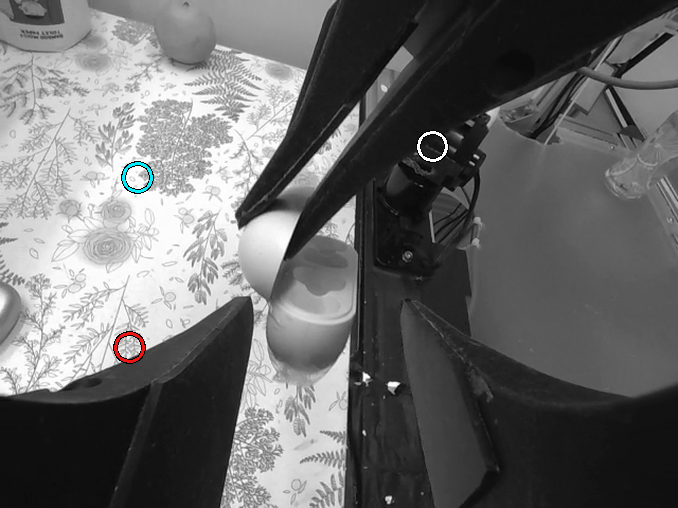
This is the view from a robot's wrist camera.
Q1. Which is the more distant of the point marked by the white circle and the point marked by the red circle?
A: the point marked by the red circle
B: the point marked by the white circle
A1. B

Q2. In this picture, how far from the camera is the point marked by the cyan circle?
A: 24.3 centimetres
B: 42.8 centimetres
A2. B

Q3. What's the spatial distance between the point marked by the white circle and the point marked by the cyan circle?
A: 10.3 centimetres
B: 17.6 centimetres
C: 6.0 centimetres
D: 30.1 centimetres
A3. D

